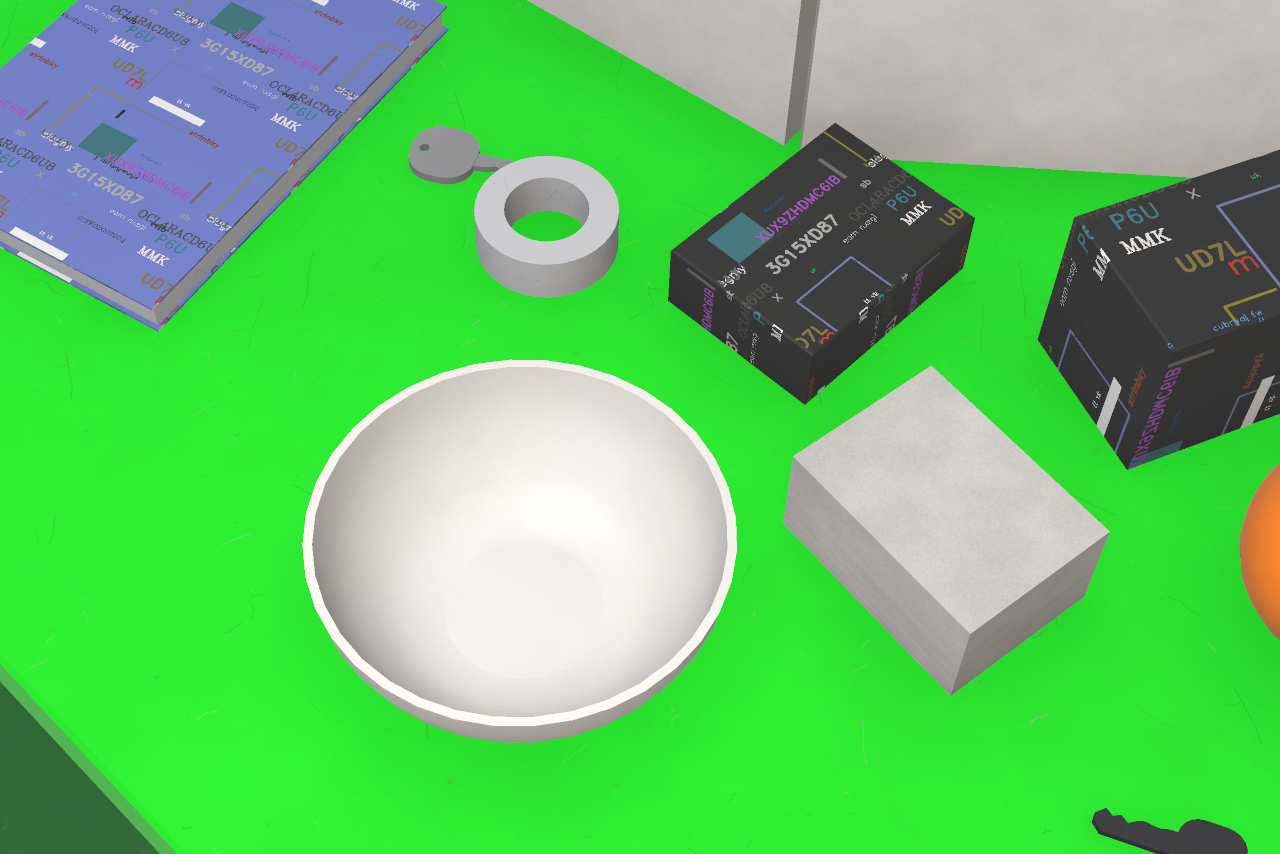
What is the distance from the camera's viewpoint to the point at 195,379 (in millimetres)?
725

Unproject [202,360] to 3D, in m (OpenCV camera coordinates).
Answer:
(-0.160, -0.024, 0.730)

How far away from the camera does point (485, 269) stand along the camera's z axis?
757 mm

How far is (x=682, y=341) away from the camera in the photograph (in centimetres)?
74.0

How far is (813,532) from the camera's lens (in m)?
0.678

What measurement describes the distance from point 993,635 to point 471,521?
0.589ft

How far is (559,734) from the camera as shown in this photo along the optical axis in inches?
23.65

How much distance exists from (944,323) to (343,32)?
27.1 centimetres

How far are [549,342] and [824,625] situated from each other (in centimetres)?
15.2

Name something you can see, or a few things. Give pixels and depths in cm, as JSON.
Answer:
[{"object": "bowl", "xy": [520, 549], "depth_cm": 68.1}, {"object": "block", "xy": [942, 528], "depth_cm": 64.6}]

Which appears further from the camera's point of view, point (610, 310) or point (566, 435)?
point (610, 310)

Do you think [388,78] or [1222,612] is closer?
[1222,612]

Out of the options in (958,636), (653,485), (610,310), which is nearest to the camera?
(958,636)

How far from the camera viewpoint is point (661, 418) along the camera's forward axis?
0.659 m

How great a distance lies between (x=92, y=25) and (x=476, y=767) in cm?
36.3

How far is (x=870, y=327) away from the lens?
0.726 metres

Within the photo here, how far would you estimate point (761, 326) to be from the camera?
71.3 centimetres

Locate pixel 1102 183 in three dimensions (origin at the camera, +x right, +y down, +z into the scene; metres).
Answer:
(0.183, -0.096, 0.791)
